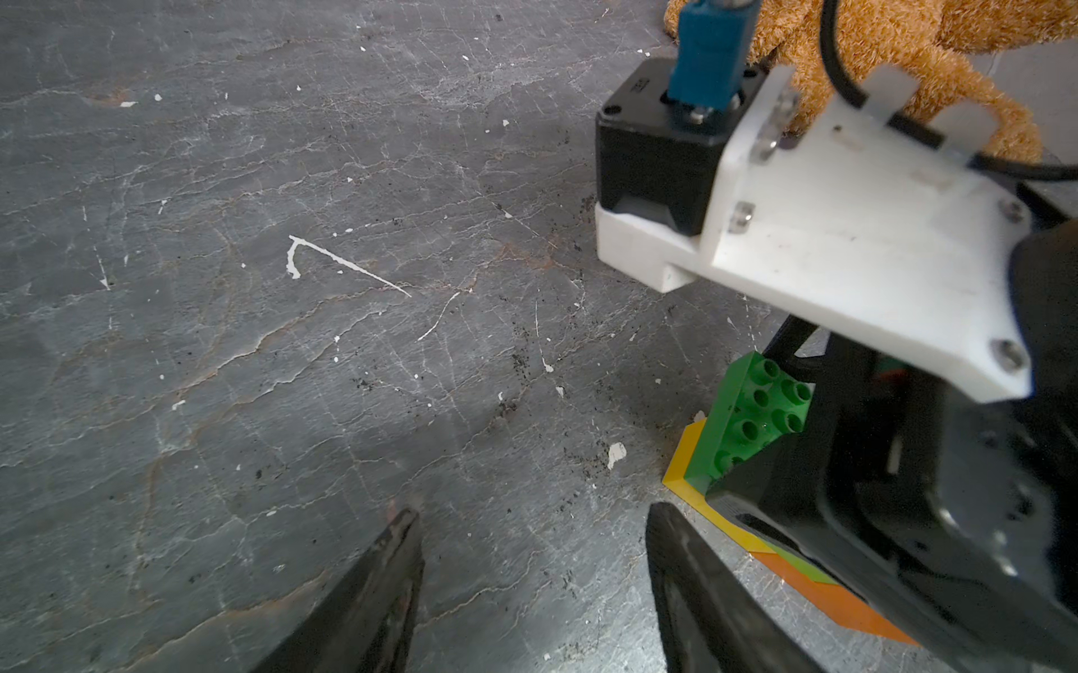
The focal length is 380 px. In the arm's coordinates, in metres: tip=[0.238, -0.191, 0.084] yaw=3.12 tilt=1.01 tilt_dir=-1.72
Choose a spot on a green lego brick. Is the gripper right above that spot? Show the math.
Green lego brick: at (761, 402)
Going straight down, the gripper lands at: (505, 542)
Offset right in the image: about 0.107 m
Offset up in the image: about 0.049 m
Image right, in the arm's axes = (cos(yaw), sin(yaw)) = (cos(3.12), sin(3.12)) = (-1.000, 0.022)
Image up, in the arm's axes = (-sin(yaw), cos(yaw)) = (-0.022, -1.000)
Move = offset right * image right + offset up * image up = 0.107 * (-1.000, 0.022) + 0.049 * (-0.022, -1.000) = (-0.108, -0.047) m
Goal = tip + move = (0.238, -0.191) + (-0.108, -0.047) = (0.130, -0.238) m
Distance to move = sqrt((-0.108)^2 + (-0.047)^2) = 0.118 m
Lined up (within 0.02 m)? 0.118 >= 0.02, so no
